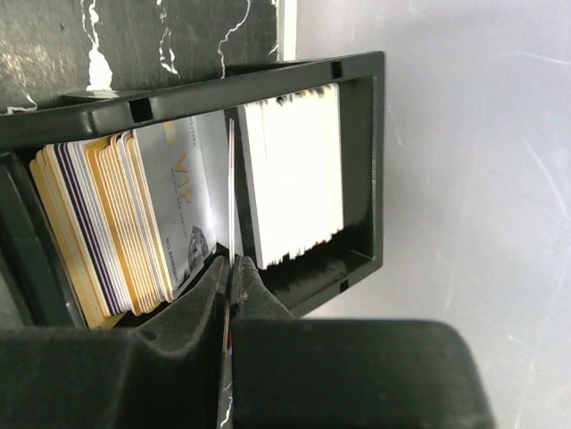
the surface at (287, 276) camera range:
20.8 centimeters.
